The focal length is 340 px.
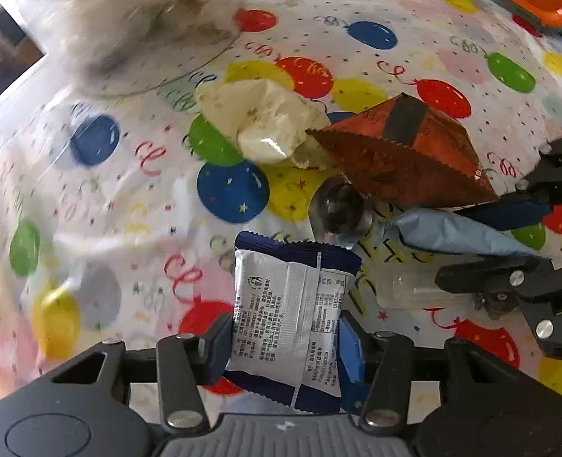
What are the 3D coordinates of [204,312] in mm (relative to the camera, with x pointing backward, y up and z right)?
(-172, -44, -41)

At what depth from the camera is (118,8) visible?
19.1cm

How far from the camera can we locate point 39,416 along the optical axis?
0.159ft

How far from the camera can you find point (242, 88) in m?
0.17

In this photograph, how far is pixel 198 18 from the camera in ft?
0.74

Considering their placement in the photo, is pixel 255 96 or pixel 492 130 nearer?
pixel 255 96

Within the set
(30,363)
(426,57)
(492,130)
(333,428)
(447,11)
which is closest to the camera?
(333,428)

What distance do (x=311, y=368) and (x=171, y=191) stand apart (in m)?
0.13

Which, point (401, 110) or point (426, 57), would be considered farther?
point (426, 57)

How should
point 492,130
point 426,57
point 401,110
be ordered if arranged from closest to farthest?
point 401,110 < point 492,130 < point 426,57

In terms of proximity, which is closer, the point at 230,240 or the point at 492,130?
the point at 230,240

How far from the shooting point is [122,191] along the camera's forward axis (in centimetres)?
20.4

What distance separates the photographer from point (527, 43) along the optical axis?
0.27 m

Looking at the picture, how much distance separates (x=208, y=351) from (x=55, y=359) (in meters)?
0.13

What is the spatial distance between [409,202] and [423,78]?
0.15m

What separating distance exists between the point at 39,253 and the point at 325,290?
190 millimetres

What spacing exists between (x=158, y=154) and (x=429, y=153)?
0.552 ft

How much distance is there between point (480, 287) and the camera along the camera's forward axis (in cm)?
13.9

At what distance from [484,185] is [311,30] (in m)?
0.22

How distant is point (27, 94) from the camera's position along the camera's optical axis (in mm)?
260

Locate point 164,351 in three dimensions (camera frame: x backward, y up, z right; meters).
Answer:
(-0.090, -0.036, -0.034)

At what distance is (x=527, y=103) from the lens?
0.23 m

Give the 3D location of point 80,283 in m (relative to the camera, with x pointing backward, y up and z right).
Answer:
(-0.180, -0.033, -0.123)
